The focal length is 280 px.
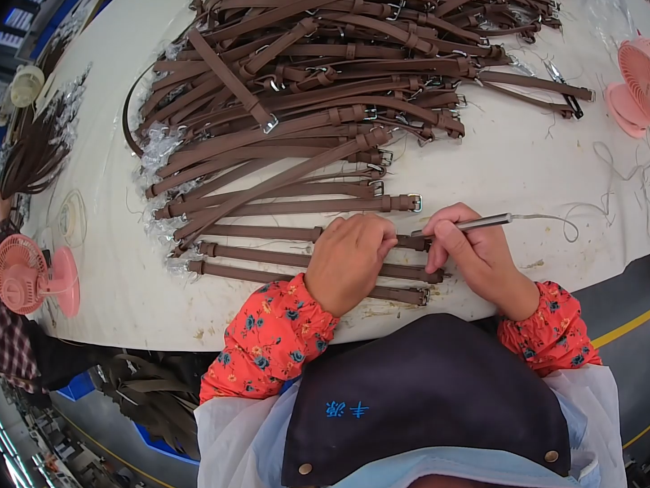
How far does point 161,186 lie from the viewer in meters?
0.36

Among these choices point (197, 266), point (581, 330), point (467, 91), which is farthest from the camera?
point (197, 266)

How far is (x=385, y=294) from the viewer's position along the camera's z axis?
1.048ft

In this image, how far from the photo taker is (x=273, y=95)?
1.013 ft

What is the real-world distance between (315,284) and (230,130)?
231 mm

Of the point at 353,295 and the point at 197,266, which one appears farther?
the point at 197,266

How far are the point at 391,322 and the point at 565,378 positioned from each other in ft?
0.78

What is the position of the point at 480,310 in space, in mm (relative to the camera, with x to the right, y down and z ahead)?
(194, 85, 300)

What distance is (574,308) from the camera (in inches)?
8.51

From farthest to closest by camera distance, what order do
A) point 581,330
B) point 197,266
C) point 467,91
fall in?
point 197,266
point 467,91
point 581,330

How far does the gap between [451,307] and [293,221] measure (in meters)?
0.23

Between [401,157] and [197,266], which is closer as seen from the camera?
[401,157]

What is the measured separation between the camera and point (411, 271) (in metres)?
0.31

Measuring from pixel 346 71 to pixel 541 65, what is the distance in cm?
29.9

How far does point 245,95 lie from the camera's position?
278 millimetres

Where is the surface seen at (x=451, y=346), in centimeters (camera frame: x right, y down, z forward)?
(12.2, 10.1, 23.5)

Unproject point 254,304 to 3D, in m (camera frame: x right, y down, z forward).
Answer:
(-0.083, 0.069, 0.306)

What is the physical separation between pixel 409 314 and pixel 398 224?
112mm

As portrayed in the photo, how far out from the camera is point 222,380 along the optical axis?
295 mm

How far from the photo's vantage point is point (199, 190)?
1.252 feet

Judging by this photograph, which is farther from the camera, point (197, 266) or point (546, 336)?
point (197, 266)

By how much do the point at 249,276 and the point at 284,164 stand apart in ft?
0.51

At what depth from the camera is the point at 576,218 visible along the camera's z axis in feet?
0.84
